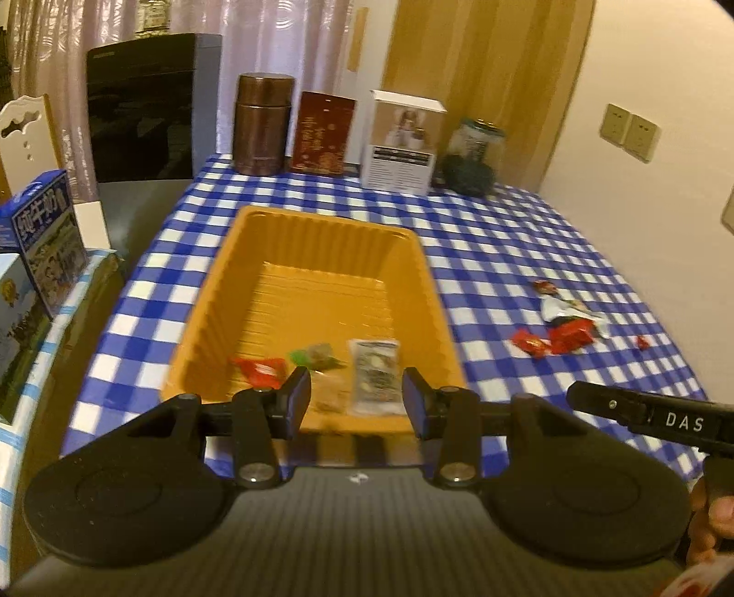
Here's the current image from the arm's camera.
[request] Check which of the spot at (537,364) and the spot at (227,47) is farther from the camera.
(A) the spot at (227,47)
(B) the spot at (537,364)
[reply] (A)
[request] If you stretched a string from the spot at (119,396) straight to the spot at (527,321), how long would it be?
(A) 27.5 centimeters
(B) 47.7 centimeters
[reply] (B)
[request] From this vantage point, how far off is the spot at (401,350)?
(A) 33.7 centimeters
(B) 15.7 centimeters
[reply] (A)
